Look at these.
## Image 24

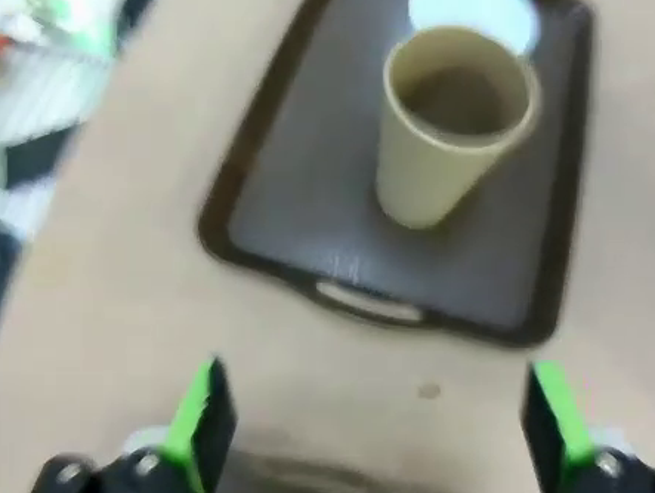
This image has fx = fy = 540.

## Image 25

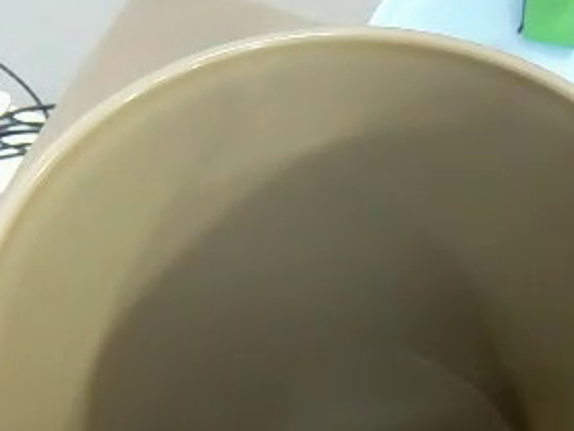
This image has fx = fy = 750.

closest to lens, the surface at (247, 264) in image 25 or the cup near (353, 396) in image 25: surface at (247, 264) in image 25
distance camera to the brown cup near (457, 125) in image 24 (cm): 37.8
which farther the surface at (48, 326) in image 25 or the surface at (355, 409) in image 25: surface at (355, 409) in image 25
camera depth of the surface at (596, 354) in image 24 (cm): 39.7
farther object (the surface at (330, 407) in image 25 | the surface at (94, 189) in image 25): surface at (330, 407) in image 25
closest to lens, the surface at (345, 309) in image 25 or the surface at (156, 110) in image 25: surface at (156, 110) in image 25
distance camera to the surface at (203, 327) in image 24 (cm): 40.5
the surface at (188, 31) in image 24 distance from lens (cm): 49.0
